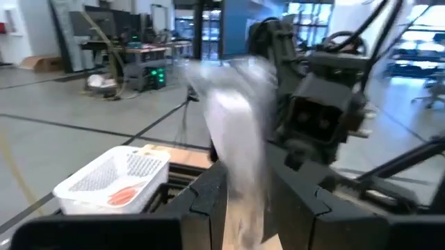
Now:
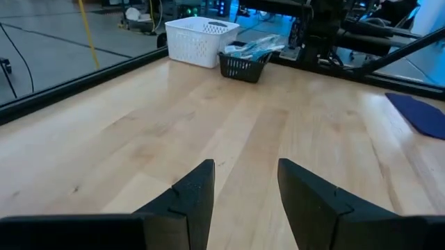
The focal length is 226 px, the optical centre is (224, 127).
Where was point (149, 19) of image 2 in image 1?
[112, 83]
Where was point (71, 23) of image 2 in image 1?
[28, 96]
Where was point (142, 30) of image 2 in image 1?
[106, 95]
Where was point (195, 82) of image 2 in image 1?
out of view
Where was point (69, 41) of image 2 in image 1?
[23, 117]
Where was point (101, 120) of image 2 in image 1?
out of view
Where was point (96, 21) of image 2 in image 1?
[57, 91]
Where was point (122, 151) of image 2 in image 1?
out of view
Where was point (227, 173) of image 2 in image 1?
out of view
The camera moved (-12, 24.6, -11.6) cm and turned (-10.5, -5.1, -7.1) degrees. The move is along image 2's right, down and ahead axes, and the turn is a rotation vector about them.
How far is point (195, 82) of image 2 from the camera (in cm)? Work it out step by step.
Same point in image 1: out of view, so can't triangulate
Depth ≈ 48.5 cm
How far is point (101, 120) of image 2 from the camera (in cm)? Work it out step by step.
Same point in image 1: out of view, so can't triangulate
Depth ≈ 33.1 cm
